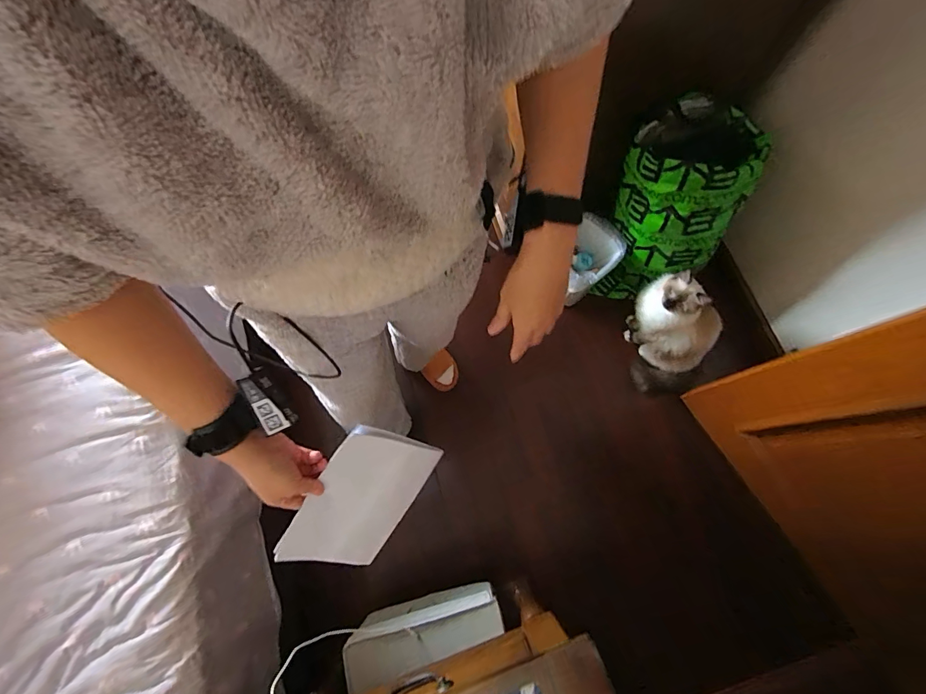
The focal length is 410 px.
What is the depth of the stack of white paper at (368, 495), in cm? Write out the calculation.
Endpoints: (275, 561), (442, 450)
Real size ≈ 27.2 cm
Size in pixels = √((442 - 275)² + (561 - 450)²) = 201 px
Depth = focal length · real size / size in pixels = 410 · 27.2 / 201 = 55.5 cm
